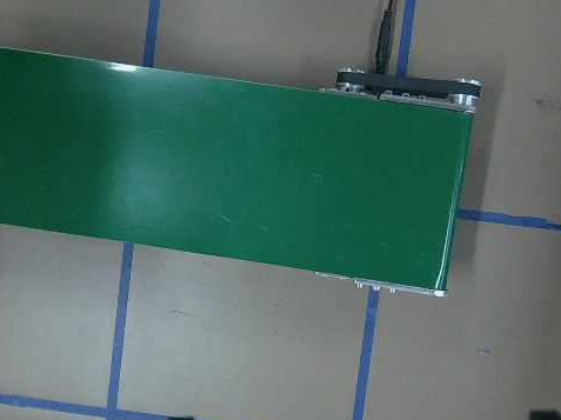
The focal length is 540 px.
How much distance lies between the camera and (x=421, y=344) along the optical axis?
1.694 ft

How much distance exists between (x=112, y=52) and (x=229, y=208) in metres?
0.202

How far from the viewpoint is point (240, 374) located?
0.536 meters

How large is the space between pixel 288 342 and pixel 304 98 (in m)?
0.236

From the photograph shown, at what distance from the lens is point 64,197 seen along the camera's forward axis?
475mm

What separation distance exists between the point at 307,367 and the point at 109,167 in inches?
10.28

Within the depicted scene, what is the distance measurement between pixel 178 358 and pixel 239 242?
157 millimetres

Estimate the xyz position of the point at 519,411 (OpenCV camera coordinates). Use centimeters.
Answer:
(23.2, 19.6, 51.0)

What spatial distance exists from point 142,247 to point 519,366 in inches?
15.07

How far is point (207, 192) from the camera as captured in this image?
462mm

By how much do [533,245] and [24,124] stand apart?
0.468 meters

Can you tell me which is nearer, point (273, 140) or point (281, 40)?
point (273, 140)

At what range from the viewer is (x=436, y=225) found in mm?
442

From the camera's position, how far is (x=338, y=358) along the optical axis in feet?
1.723

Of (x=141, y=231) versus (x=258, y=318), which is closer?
(x=141, y=231)

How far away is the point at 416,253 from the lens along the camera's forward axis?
1.460 ft

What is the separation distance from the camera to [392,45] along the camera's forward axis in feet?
1.653

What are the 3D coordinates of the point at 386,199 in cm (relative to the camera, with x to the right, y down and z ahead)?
(8.8, -0.9, 44.6)

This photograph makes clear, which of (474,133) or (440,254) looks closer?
(440,254)

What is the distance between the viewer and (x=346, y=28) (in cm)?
50.9

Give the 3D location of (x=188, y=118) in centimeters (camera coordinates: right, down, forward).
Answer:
(-7.6, -7.6, 46.1)
